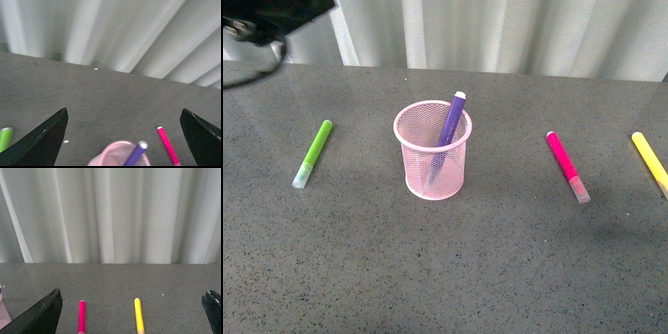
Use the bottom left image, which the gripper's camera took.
Along the gripper's pointing direction, would the pink pen located at [81, 317] lie beyond a 3.3 inches advance? Answer in JSON.
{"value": true}

Estimate the sideways and vertical offset of the pink pen located at [81, 317] from the gripper's line of sight. Use inches. Answer in JSON. Positive means right and up.
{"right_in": -3.6, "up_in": -9.3}

